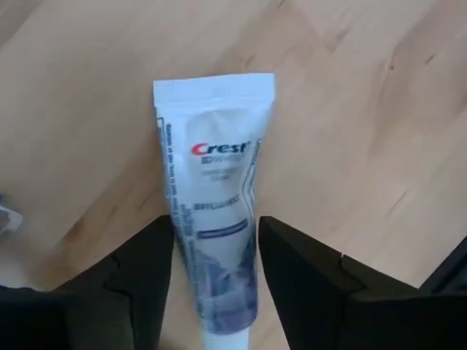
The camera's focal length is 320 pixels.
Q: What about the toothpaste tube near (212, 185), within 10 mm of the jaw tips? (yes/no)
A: No.
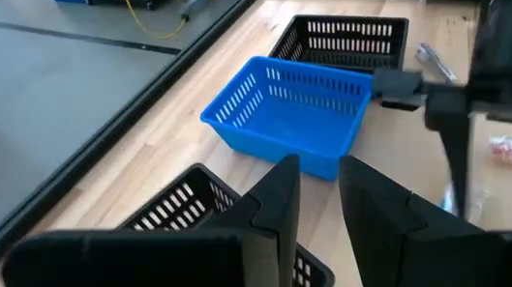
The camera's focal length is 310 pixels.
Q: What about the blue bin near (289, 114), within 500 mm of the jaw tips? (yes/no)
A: Yes.
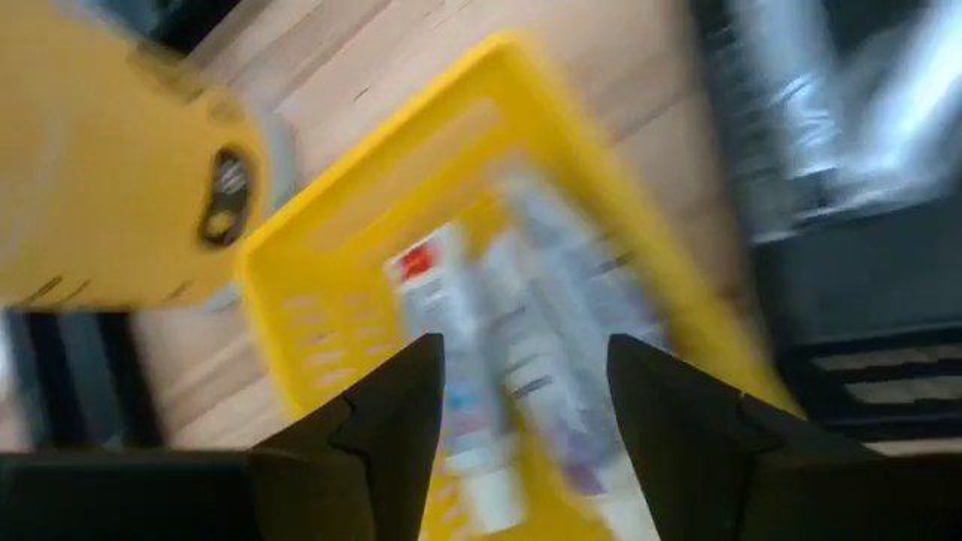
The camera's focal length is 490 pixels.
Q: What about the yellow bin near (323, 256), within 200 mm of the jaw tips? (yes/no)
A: Yes.
